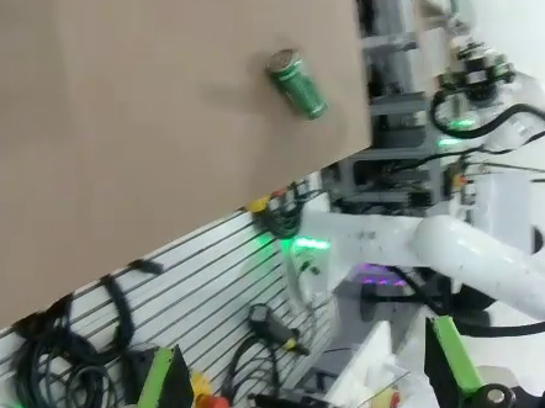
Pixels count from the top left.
Query: Estimate the depth separation of point (282, 84) relative to point (154, 204). No need to be exact.
Result: Approximately 202 mm.
Query: If you measured from the camera, would point (372, 68) or point (501, 249) be closer?
Result: Point (501, 249) is nearer.
Query: How far is point (453, 17) from me, looking through this camera? No need to be exact.
Result: Roughly 2485 mm from the viewpoint.
Query: Please tell me the depth of point (541, 365) as seen from the camera. No need to be exact.
Result: Somewhere near 3465 mm.
Query: how far away is point (154, 204) from point (501, 249)
No need to be exact.
Result: roughly 642 mm
Query: What's the camera depth reading for point (130, 395)? No need to be exact.
Result: Roughly 608 mm.
Query: dist point (130, 395) to point (282, 84)? No need to be exact.
Result: Somewhere around 541 mm.
